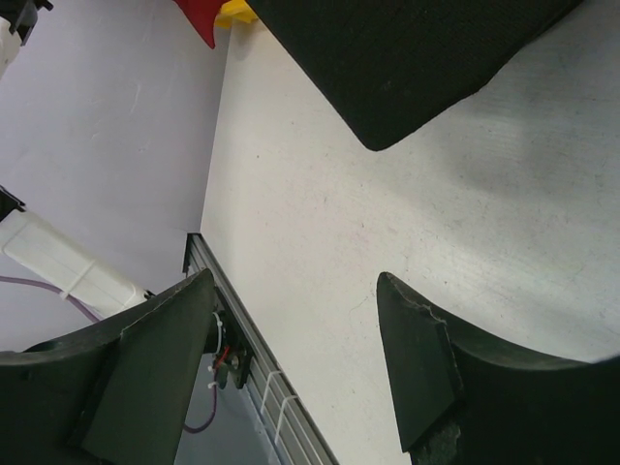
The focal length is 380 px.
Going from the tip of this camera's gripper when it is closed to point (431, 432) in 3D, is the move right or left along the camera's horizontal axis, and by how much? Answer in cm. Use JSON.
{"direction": "right", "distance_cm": 3.3}

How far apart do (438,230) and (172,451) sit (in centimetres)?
20.0

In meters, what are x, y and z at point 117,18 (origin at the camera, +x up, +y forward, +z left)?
(0.381, 0.651, 0.335)

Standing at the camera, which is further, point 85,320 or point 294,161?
point 85,320

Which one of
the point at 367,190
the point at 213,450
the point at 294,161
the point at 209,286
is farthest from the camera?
the point at 213,450

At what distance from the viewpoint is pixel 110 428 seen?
74 mm

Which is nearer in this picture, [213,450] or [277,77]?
[277,77]

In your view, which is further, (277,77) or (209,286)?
(277,77)

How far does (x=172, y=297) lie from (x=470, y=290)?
17.8 centimetres

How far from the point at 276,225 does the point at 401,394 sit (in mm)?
373

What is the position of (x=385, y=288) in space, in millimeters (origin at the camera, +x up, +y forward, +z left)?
(-18, 136, -27)

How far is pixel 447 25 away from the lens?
4.15 inches

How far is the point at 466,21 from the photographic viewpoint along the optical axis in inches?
4.01

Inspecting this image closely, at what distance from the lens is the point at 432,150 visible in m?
0.26

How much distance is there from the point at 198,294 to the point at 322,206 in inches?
10.23

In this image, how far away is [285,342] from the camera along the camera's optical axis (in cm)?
43.4

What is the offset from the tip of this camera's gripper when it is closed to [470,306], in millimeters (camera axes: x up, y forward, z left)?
(-24, 76, -102)

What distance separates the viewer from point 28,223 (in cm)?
47.1

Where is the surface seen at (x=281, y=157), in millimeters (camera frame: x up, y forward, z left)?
(100, 469, 36)

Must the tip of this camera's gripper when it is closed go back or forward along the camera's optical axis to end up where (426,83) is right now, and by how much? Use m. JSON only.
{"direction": "back", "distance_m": 0.033}

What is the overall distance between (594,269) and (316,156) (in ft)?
0.90

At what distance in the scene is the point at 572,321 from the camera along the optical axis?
17.7cm

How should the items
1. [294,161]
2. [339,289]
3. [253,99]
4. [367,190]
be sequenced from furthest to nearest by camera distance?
[253,99] > [294,161] > [339,289] > [367,190]

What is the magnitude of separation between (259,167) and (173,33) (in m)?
0.37

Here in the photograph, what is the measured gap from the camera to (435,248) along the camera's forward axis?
251 millimetres

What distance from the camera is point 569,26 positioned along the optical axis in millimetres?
184

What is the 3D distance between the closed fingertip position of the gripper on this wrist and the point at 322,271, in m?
0.23
